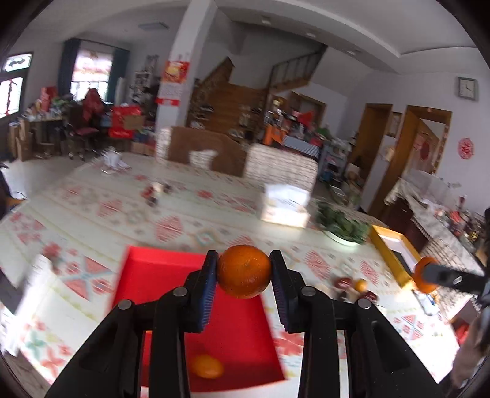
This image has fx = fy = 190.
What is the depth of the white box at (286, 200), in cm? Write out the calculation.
Real size ≈ 12.0 cm
Endpoints: (282, 224), (289, 185)
Size in the image = √((289 − 282)² + (224 − 185)²) = 40 px
Distance = focal length × real size / size in the image = 190 × 12.0 / 40 = 57.0 cm
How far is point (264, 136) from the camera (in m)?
2.61
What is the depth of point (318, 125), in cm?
444.4
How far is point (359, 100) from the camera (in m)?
3.40
